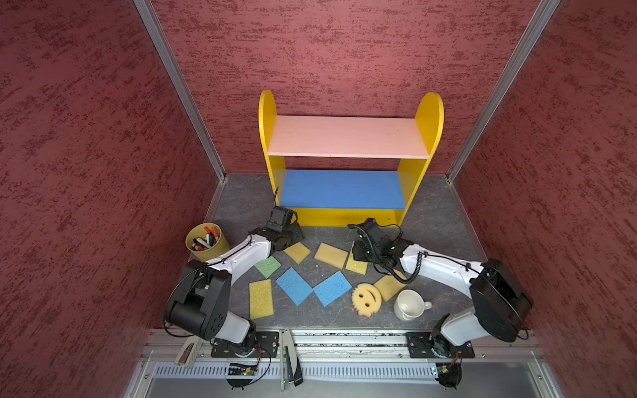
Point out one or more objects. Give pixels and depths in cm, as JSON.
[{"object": "white mug", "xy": [409, 305], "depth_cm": 82.8}]
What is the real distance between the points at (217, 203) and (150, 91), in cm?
53.2
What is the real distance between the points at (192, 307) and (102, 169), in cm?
44.7
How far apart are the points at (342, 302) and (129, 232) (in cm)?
69.2
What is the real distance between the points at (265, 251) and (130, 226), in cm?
41.2
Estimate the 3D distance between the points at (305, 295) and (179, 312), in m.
0.463
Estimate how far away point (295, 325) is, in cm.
79.1
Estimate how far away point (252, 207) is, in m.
1.106
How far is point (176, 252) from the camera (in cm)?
90.6
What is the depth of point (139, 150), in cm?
72.3
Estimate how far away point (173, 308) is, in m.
0.446
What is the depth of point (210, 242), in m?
0.892
